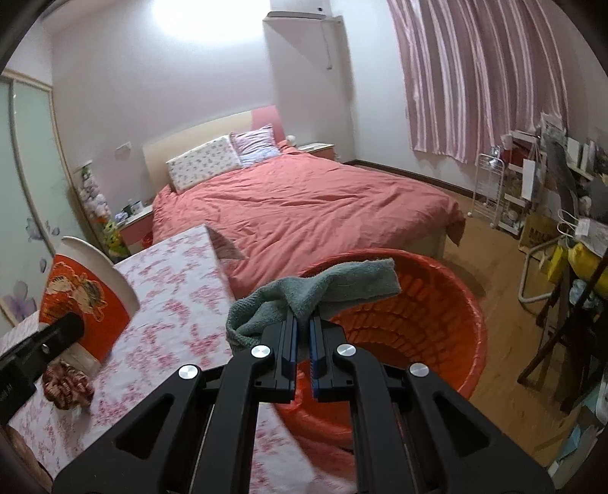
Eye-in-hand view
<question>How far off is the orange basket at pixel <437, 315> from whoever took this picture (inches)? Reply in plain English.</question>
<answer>It's 11.9 inches away.</answer>
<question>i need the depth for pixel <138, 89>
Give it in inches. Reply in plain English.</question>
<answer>It's roughly 57.6 inches from the lens.</answer>
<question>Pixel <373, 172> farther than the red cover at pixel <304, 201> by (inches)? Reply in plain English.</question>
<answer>Around 9.3 inches, I think.</answer>
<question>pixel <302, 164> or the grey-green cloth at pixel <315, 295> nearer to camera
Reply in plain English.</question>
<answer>The grey-green cloth at pixel <315, 295> is in front.</answer>
